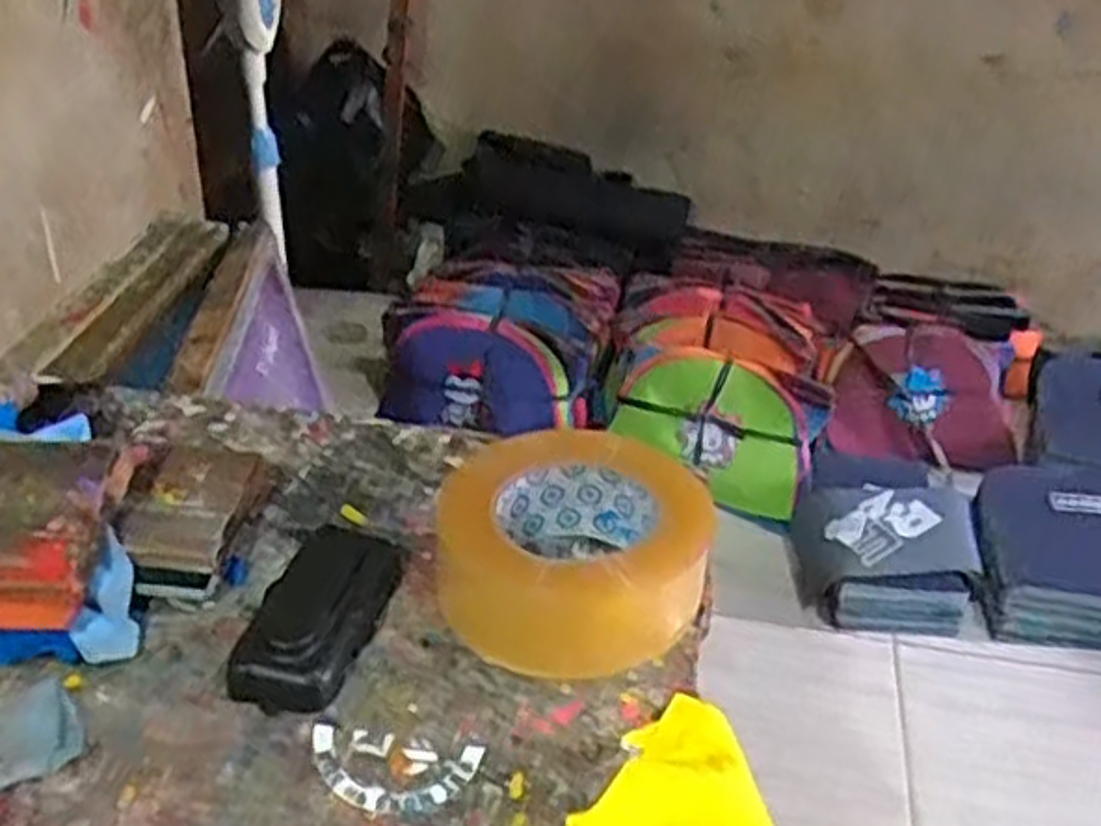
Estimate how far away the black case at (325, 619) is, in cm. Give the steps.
Edge pixels: (367, 533), (264, 712)
Real size: about 9.9 cm
Size in pixels = sqrt((367 - 264)^2 + (712 - 533)^2) = 207 px
Focal length: about 1150 px
Distance = focal length * real size / size in pixels = 1150 * 9.9 / 207 = 55.0 cm
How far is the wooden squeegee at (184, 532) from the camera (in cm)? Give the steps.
Edge pixels: (122, 502), (265, 502)
Real size: about 7.3 cm
Size in pixels = 265 - 122 = 143 px
Distance = focal length * real size / size in pixels = 1150 * 7.3 / 143 = 58.7 cm
